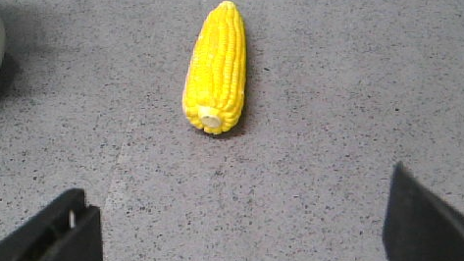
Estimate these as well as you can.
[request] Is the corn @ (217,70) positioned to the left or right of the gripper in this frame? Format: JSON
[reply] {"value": "left"}
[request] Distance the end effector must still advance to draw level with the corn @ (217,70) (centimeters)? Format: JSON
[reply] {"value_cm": 28.9}
